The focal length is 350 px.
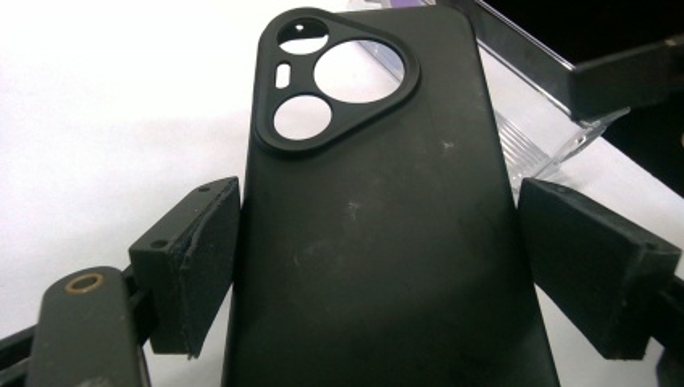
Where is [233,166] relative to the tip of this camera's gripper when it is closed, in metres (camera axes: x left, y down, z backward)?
(0.073, -0.018, -0.091)

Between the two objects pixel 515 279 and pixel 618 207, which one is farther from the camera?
pixel 618 207

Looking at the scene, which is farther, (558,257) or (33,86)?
(33,86)

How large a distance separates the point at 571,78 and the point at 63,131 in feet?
0.811

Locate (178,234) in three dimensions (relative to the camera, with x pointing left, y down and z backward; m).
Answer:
(0.032, 0.008, -0.067)

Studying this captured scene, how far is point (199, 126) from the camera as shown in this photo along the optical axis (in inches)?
8.45

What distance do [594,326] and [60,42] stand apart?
0.996ft

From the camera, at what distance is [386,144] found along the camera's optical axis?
0.099 meters

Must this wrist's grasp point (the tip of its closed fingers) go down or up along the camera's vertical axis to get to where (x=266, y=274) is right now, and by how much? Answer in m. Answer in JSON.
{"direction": "down", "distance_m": 0.019}

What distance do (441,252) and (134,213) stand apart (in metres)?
0.145

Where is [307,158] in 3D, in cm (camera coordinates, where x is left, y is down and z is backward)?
(1.0, -1.0, -9.9)

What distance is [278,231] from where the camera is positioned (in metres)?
0.092

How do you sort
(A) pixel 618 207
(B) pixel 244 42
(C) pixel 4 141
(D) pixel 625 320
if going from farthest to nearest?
(A) pixel 618 207 > (B) pixel 244 42 > (C) pixel 4 141 > (D) pixel 625 320

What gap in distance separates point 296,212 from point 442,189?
0.040 meters

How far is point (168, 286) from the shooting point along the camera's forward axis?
0.064 metres

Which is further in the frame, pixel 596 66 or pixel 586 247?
pixel 596 66

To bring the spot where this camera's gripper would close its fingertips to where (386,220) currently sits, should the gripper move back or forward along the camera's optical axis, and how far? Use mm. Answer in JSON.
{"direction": "back", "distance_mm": 20}

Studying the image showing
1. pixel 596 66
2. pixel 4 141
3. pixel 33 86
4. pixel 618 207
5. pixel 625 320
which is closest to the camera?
pixel 625 320

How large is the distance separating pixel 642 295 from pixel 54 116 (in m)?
0.249

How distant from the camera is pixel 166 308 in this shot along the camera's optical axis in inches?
2.61

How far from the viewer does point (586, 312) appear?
0.241ft

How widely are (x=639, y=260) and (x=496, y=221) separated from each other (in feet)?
0.103

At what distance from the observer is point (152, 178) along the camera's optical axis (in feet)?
0.591

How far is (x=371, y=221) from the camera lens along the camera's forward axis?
0.300 feet

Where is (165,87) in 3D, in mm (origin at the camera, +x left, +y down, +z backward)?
(115, -69, -227)

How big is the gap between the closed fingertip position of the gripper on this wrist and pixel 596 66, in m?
0.117

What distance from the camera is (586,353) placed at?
0.198 meters
